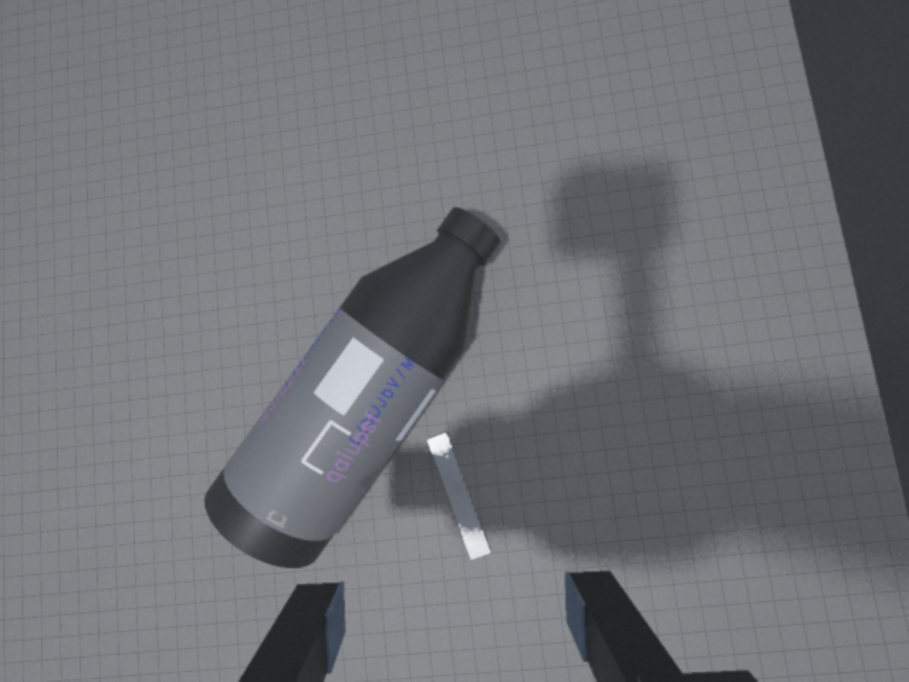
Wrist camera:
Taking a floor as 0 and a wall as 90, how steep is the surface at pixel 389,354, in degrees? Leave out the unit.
17
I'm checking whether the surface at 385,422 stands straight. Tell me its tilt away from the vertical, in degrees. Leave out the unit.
40
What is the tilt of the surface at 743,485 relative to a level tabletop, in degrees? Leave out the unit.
0
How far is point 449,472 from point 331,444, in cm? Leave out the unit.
7.5
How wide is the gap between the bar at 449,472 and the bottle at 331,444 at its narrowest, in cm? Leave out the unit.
1.8
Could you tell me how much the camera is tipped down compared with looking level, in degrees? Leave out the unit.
82
